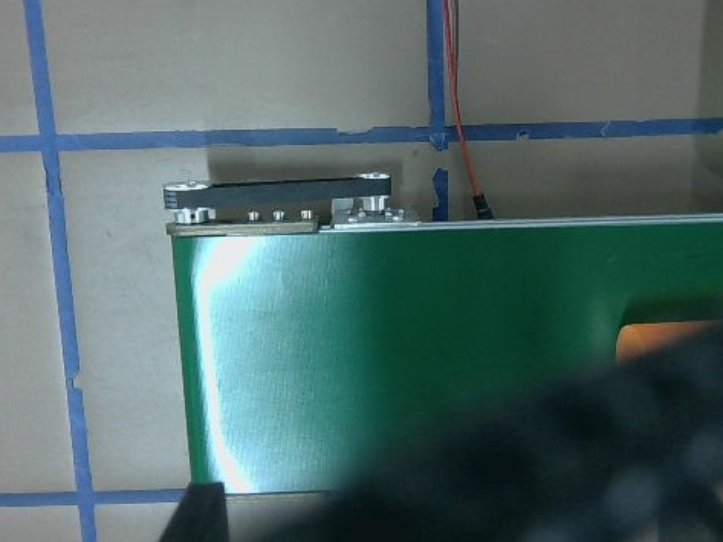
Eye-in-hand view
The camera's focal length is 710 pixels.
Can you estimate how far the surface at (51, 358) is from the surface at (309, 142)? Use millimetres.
Approx. 218 mm
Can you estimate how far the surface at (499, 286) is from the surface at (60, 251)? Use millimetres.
Approx. 273 mm
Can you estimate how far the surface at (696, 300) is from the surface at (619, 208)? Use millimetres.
Approx. 84 mm
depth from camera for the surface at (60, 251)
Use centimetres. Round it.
Approx. 45 cm
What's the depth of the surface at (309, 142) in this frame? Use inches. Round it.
Approx. 17 in
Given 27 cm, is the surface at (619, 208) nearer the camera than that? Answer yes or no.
No
